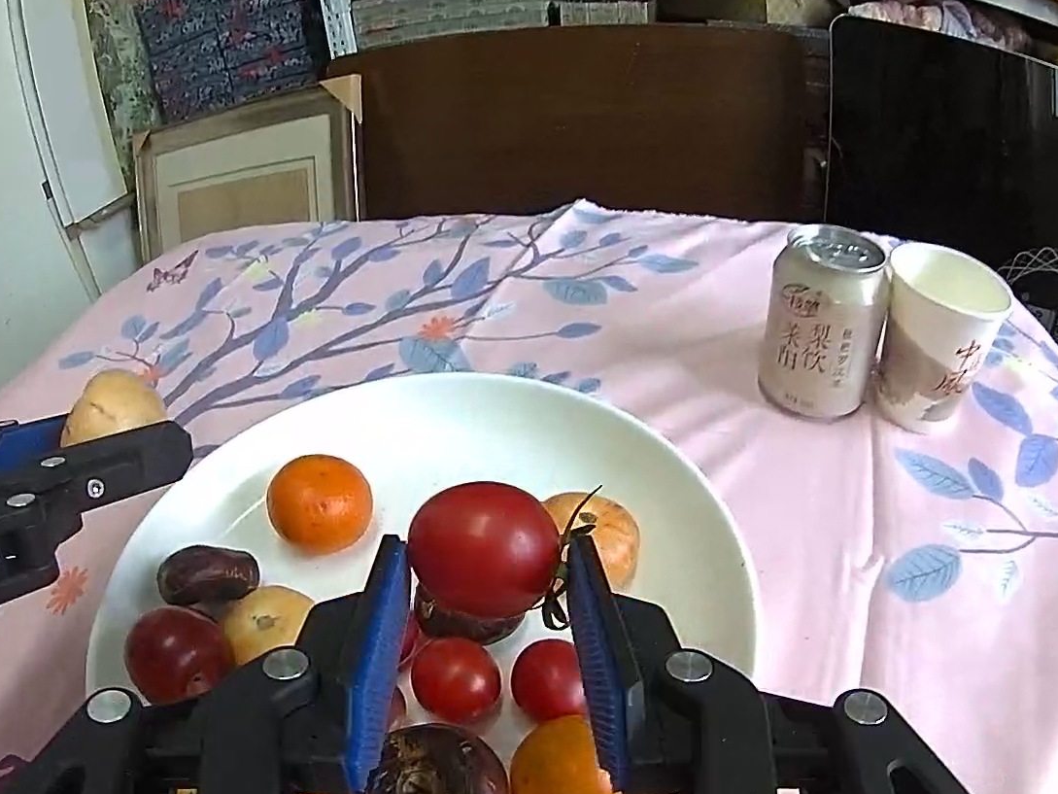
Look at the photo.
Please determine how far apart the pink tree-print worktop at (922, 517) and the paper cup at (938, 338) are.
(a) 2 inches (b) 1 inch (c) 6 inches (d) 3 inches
d
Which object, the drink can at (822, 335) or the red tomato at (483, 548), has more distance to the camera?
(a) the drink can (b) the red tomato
a
